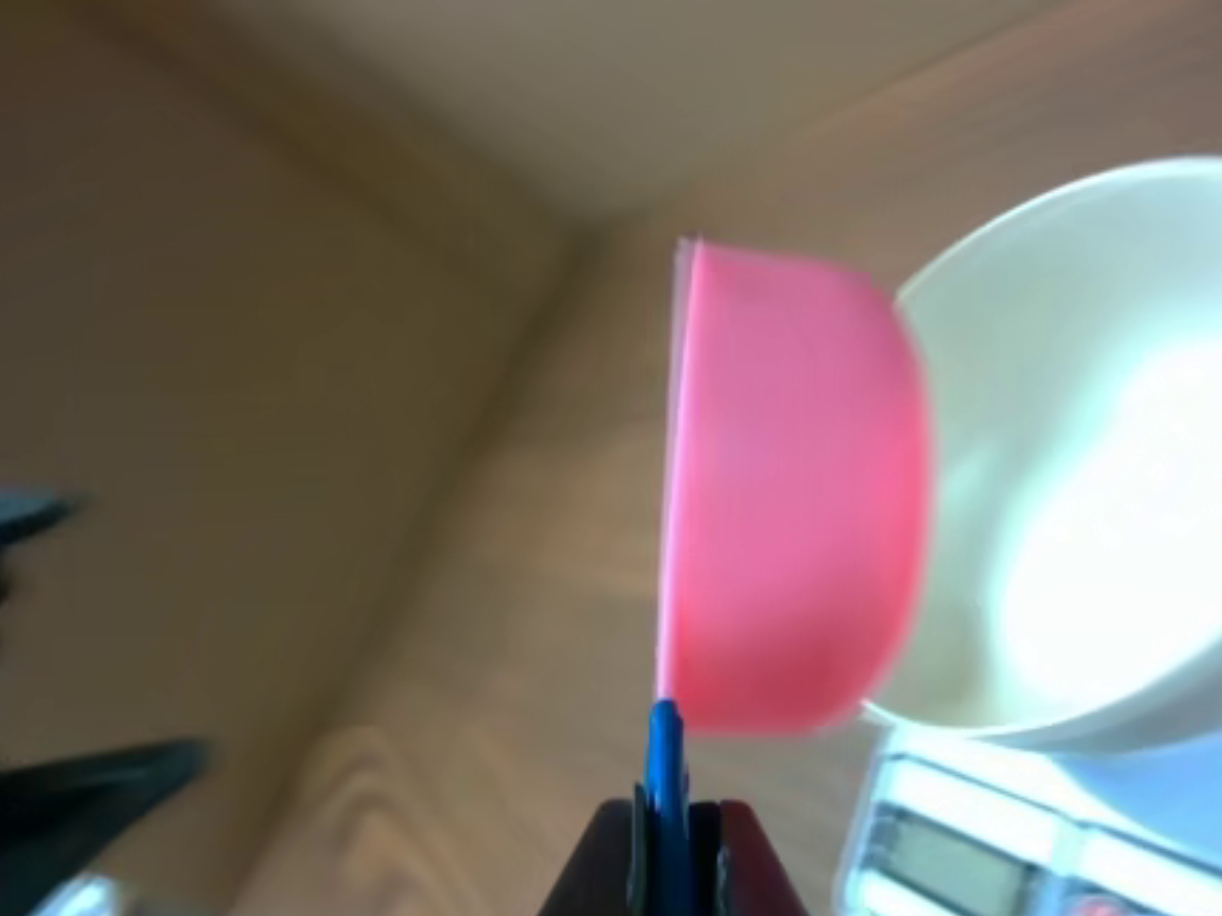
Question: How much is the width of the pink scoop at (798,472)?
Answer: approximately 3 centimeters

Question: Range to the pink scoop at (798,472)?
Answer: approximately 11 centimeters

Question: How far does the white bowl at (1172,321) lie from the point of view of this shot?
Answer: approximately 27 centimeters

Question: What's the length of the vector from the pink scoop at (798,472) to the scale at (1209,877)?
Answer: approximately 20 centimeters

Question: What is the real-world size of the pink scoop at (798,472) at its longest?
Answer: approximately 6 centimeters

